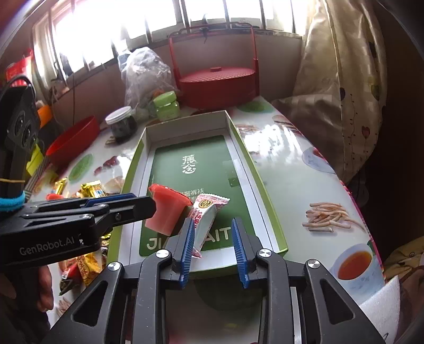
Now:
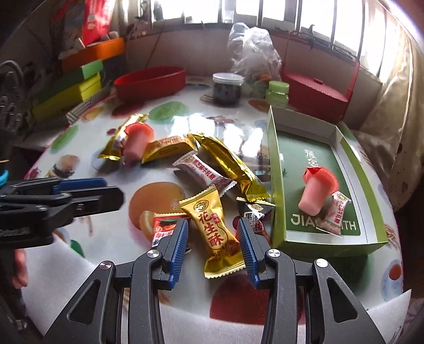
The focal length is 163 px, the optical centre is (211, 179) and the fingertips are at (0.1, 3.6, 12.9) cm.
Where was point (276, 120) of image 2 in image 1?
[153, 139]
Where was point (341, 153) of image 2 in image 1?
[234, 140]
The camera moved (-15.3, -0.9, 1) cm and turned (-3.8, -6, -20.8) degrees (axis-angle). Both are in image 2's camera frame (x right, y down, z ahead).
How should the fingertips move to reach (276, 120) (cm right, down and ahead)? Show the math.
In image 1: (153, 139)
Lens distortion: too large to triangulate
Estimated depth ≈ 27.4 cm
Right of the camera ≈ 12.2 cm
Down from the camera ≈ -11.2 cm
From the fingertips = (right, down, depth) − fingertips = (12.2, -11.2, 27.4) − (0.1, 3.6, 12.9) = (12.1, -14.8, 14.5) cm
Would closing now pinch that exact spot? no
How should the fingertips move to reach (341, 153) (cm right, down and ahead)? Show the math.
In image 1: (234, 140)
Lens distortion: too large to triangulate
Estimated depth ≈ 22.1 cm
Right of the camera ≈ 23.4 cm
Down from the camera ≈ -4.7 cm
From the fingertips = (right, down, depth) − fingertips = (23.4, -4.7, 22.1) − (0.1, 3.6, 12.9) = (23.3, -8.3, 9.2) cm
Would closing now pinch that exact spot? no
